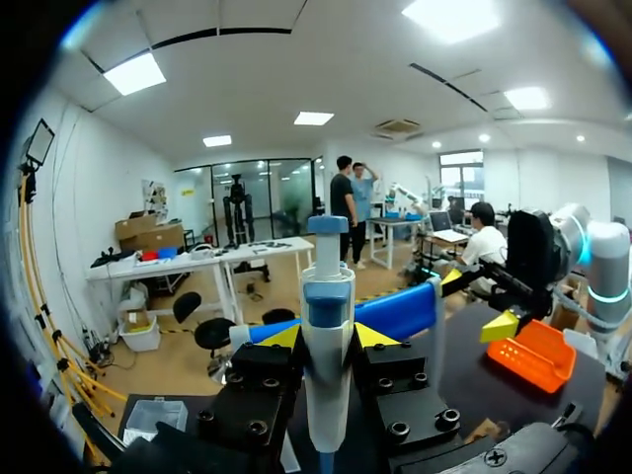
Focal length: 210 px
Measured in 3D, the distance from the blue bar seen at (395, 311) to the spot at (454, 146) is 5.8m.
Looking at the blue bar seen at (395, 311) and the spot at (434, 257), the one further back is the spot at (434, 257).
The spot at (389, 237) and the spot at (344, 111) sit about 2.2m from each other.
From the lens, the spot at (240, 295) is about 2.5m away.
From the lens, the spot at (389, 237) is about 3.1m away.
The camera depth at the spot at (506, 216) is 3.0m.
In camera coordinates, the spot at (344, 111) has a depth of 3.0m.
The spot at (464, 344) appears at a camera distance of 0.5m.
